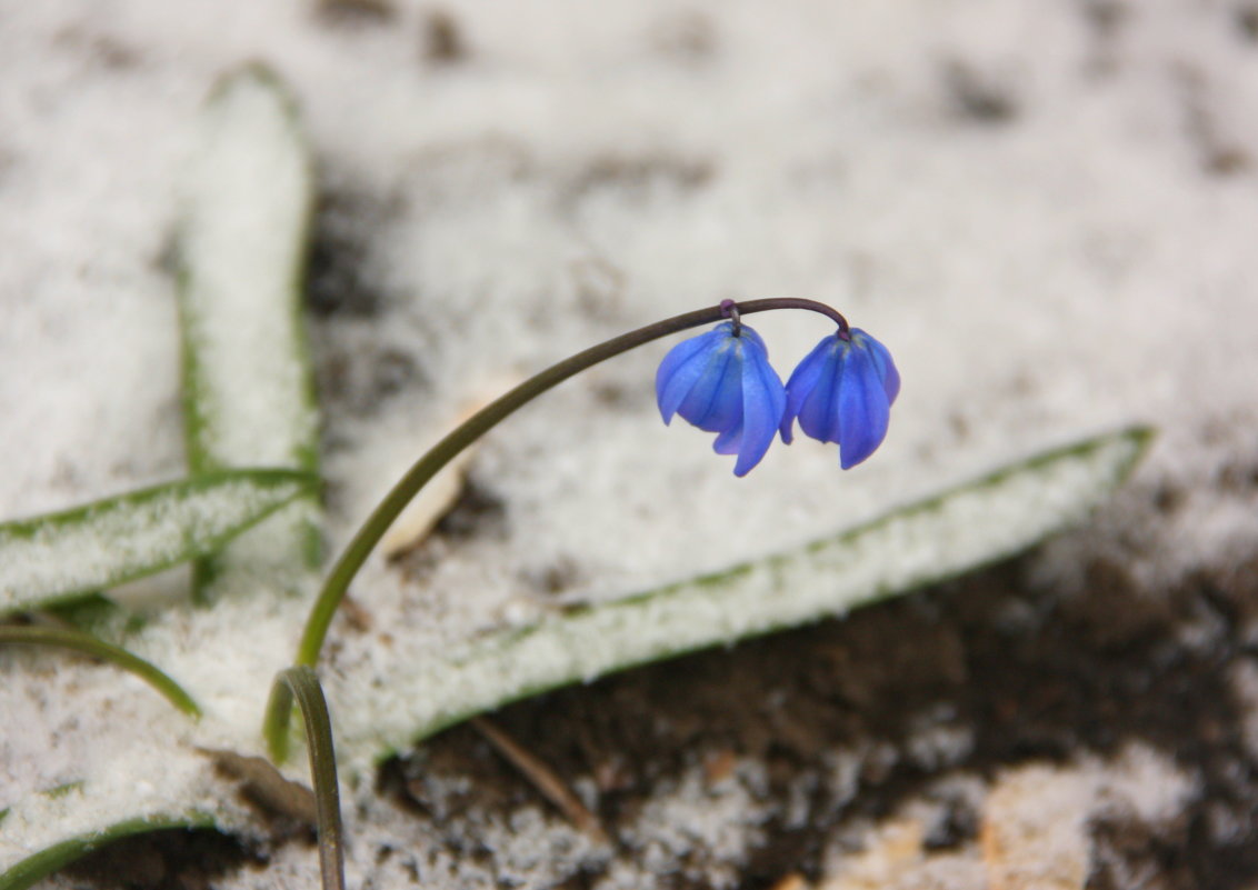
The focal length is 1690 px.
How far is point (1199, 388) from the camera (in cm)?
30.9
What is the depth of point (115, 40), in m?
0.321
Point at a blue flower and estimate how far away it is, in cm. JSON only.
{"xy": [725, 391], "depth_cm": 19.3}
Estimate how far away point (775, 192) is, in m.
0.327
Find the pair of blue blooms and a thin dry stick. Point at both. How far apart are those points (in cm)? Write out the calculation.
Pair of blue blooms: pixel (769, 406), depth ≈ 19.2 cm
Thin dry stick: pixel (542, 780), depth ≈ 24.7 cm
Offset across the image ≈ 6.0 cm
Depth offset = 24.7 - 19.2 = 5.5 cm
Distance = √(offset across the image² + depth offset²) = √(6.0² + 5.5²) = 8.1 cm
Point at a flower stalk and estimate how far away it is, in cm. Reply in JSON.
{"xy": [475, 432], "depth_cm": 20.9}
